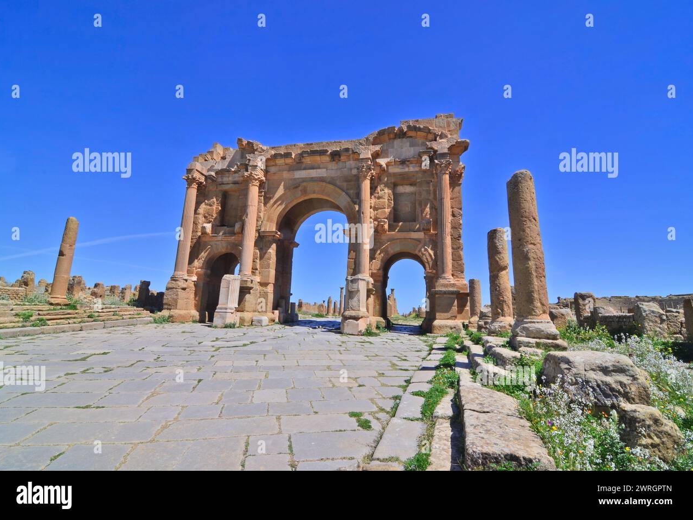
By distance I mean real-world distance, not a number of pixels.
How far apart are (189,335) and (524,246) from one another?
30.0 ft

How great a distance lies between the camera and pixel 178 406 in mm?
3185

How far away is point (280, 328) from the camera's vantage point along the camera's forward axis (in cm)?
1281

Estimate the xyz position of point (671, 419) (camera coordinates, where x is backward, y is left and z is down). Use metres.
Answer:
(-2.71, -2.79, 1.36)

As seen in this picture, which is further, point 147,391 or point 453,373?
point 453,373

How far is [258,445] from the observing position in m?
2.34

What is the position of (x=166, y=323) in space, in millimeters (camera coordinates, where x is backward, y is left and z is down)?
(-13450, 7740, 2745)

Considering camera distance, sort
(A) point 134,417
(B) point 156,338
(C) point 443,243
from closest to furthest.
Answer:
1. (A) point 134,417
2. (B) point 156,338
3. (C) point 443,243

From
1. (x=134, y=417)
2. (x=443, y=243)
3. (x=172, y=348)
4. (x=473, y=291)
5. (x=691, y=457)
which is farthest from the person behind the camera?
(x=473, y=291)

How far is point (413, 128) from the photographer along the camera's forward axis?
47.6ft

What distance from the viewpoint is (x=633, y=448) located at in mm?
2212

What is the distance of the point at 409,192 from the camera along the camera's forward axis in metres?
14.8

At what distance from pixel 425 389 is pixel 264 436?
213 cm

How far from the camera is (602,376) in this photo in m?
2.86

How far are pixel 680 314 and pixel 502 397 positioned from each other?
42.4 feet

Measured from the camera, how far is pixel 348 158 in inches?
591

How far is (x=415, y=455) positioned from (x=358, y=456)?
40 cm

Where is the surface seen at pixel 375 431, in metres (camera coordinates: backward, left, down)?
(-2.68, -0.25, 1.47)

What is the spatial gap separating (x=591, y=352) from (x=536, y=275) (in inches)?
97.0

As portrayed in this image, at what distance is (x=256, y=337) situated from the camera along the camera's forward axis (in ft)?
31.1

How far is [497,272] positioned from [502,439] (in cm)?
736

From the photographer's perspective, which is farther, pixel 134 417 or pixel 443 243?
pixel 443 243

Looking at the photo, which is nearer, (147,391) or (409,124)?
(147,391)
